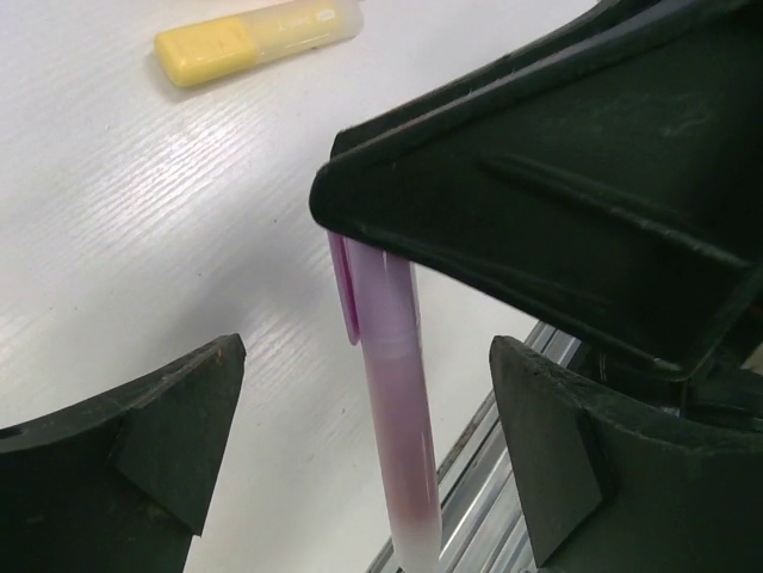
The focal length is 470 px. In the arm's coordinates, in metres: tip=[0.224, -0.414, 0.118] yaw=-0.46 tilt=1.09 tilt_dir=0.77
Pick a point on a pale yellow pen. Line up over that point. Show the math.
Pale yellow pen: pixel (203, 53)
Where the gripper would land: (264, 342)
Gap right in the image ≈ -0.039 m
Gap up in the image ≈ 0.130 m
Image right, in the arm's axes = (cos(yaw), sin(yaw)) = (cos(-0.46), sin(-0.46)) = (0.896, -0.444)
Image up, in the arm's axes = (-sin(yaw), cos(yaw)) = (0.444, 0.896)
Move = gap right × image right + gap up × image up = -0.039 × (0.896, -0.444) + 0.130 × (0.444, 0.896) = (0.023, 0.134) m
New position = tip + move = (0.224, -0.414) + (0.023, 0.134) = (0.247, -0.280) m
Length of the move = √(0.023² + 0.134²) = 0.136 m
Already lined up (within 0.02 m)? 0.136 ≥ 0.02, so no
